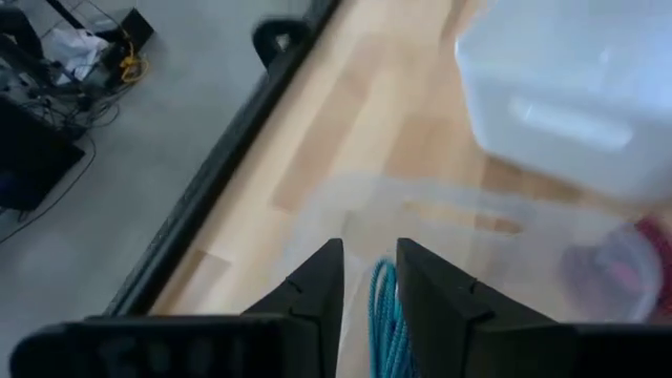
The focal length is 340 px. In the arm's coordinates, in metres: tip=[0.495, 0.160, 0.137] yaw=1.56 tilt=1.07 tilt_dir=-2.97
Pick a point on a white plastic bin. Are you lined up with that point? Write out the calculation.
White plastic bin: at (565, 59)
Spot straight below the gripper: (420, 349)
Error right in the picture: about 0.147 m
Error up in the picture: about 0.198 m
Picture right, in the arm's axes = (cos(yaw), sin(yaw)) = (cos(1.56), sin(1.56)) = (0.011, 1.000)
Picture up, in the arm's axes = (-sin(yaw), cos(yaw)) = (-1.000, 0.011)
Move = error right * picture right + error up * picture up = 0.147 * (0.011, 1.000) + 0.198 * (-1.000, 0.011) = (-0.196, 0.149) m
Target = tip + move = (0.495, 0.160) + (-0.196, 0.149) = (0.299, 0.309) m
Length of the move = sqrt((-0.196)^2 + 0.149^2) = 0.246 m
Lined up (within 0.02 m)? 0.246 >= 0.02, so no
